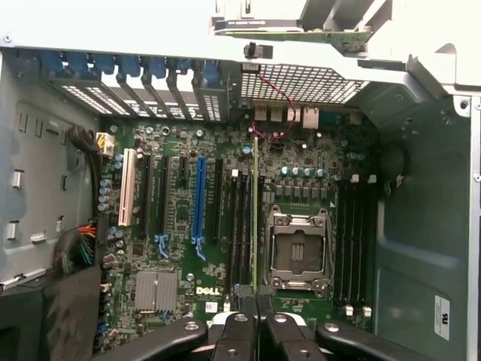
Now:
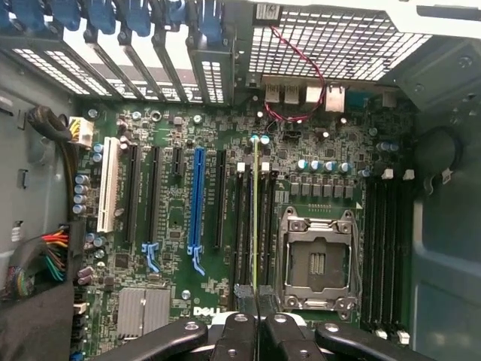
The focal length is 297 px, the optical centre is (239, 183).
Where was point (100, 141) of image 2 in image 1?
[120, 152]
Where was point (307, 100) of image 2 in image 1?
[288, 119]
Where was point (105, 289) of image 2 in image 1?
[124, 273]
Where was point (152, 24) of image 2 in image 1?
[167, 69]
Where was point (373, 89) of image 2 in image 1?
[342, 109]
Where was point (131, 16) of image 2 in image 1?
[152, 65]
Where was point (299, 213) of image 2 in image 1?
[283, 211]
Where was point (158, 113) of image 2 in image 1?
[167, 129]
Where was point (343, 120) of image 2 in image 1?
[318, 134]
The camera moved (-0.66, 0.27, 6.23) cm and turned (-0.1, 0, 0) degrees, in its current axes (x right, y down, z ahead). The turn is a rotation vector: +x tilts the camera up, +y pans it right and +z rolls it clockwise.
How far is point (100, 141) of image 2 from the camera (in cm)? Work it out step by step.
Match in image 1: (120, 152)
Lens distortion: small
Corrected for the turn = (120, 152) rotated by (0.1, 0, 0) degrees = (120, 151)
Parallax in x = 120 - 100 = 20 px
Pixels from centre = 120 - 239 = -119 px
Depth = (focal length * move right - pixels from centre * move ahead) / parallax = (297 * (-0.66) - (-119) * 6.23) / 20 = (-196.02 - (-741.37)) / 20 = 545.35 / 20 = 27.3 cm
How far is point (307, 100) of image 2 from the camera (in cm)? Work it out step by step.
Match in image 1: (288, 119)
Lens distortion: small
Corrected for the turn = (288, 119) rotated by (0.1, 0, 0) degrees = (288, 118)
Parallax in x = 288 - 307 = -19 px
Pixels from centre = 288 - 239 = 49 px
Depth = (focal length * move right - pixels from centre * move ahead) / parallax = (297 * (-0.66) - 49 * 6.23) / (-19) = (-196.02 - 305.27) / (-19) = -501.29 / (-19) = 26.4 cm
